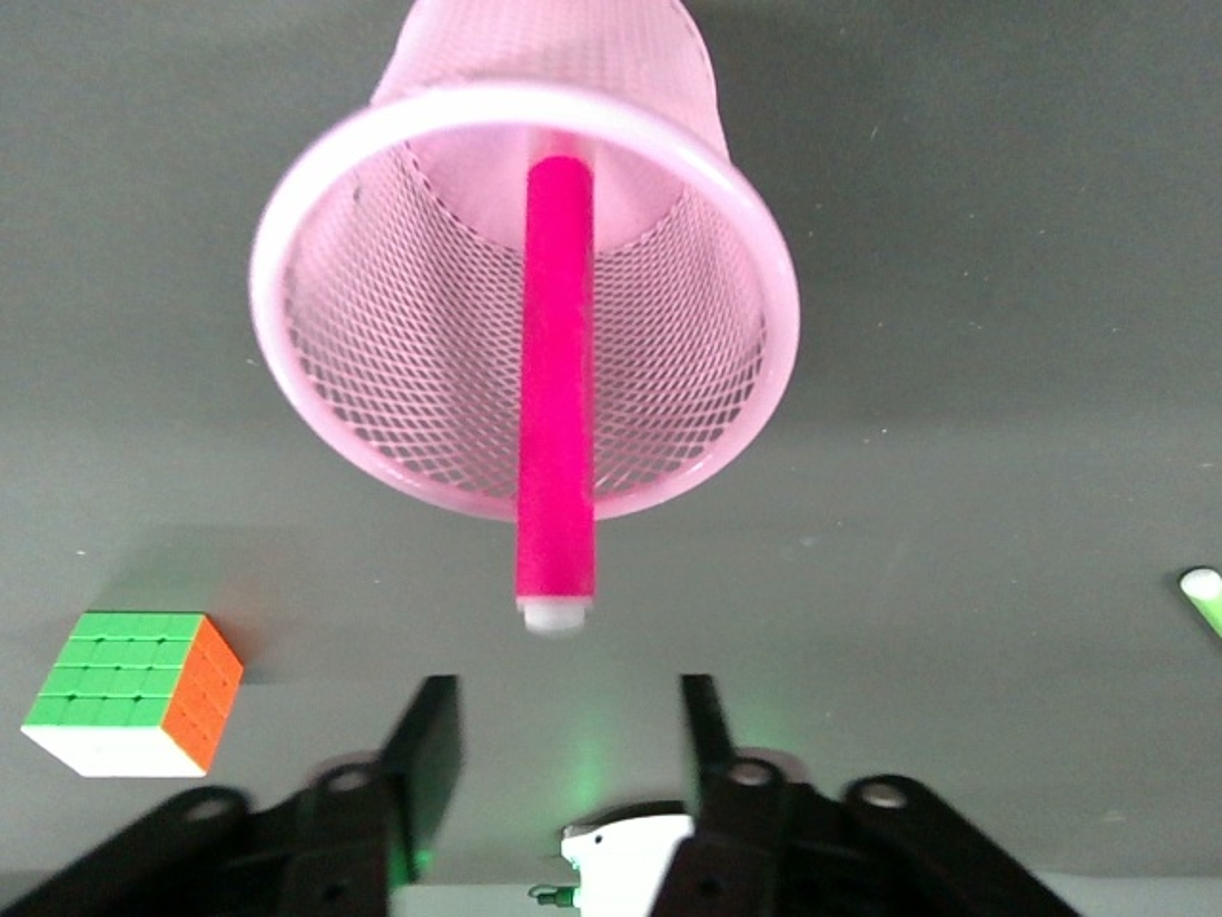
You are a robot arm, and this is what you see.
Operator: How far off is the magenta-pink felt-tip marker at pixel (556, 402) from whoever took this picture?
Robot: 13.5 cm
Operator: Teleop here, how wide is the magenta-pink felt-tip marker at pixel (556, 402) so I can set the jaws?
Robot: 1.3 cm
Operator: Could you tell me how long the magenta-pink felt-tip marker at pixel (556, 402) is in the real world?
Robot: 8.9 cm
